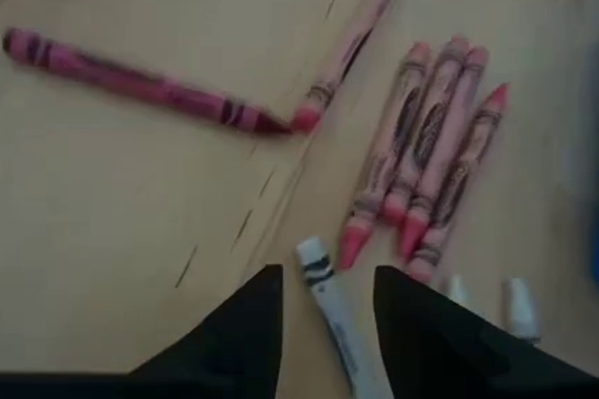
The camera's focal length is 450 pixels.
What move do the gripper fingers need, in their own frame, to reach the grey-white crayon located at <333, 322>? Reply in plain English. Seen from the gripper's frame, the fingertips reach the grey-white crayon located at <333, 322> by moving 0 cm to the right, 2 cm down and 2 cm forward.
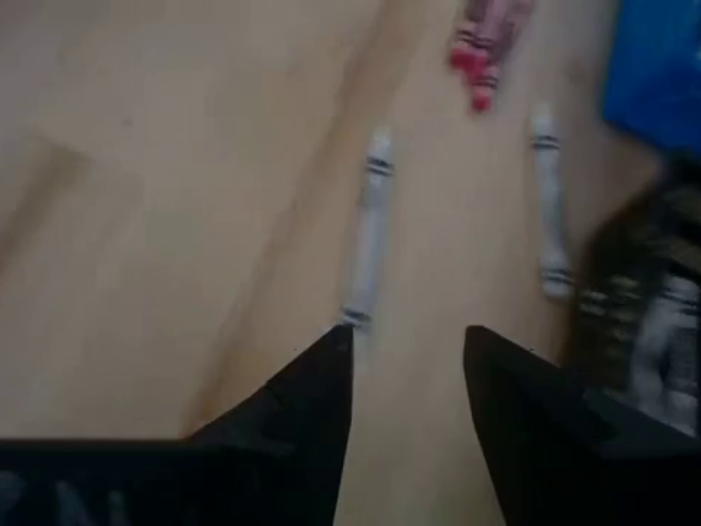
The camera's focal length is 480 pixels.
What move do the gripper fingers need, in their own frame, to reach the grey-white paper-wrapped crayons located at <367, 225>? Reply in plain English. Seen from the gripper's frame, the fingertips reach the grey-white paper-wrapped crayons located at <367, 225> by moving 1 cm to the left, 1 cm up and 9 cm forward.
